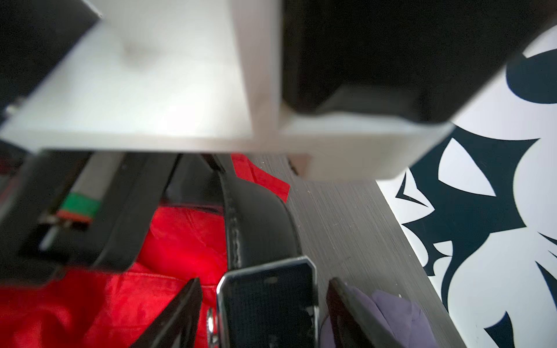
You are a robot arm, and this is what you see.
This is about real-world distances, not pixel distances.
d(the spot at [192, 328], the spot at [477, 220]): 52.4cm
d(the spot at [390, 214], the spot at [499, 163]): 19.8cm
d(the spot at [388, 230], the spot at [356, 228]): 9.2cm
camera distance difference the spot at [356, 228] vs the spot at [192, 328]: 34.1cm
